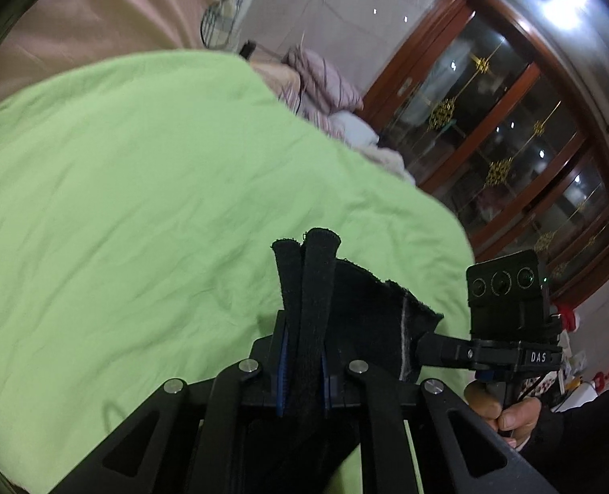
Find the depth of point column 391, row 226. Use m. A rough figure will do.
0.34 m.
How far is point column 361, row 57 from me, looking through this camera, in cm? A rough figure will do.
Around 115 cm.
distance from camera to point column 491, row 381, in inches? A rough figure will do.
About 5 in from the camera.
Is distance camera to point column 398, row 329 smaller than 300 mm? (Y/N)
Y.
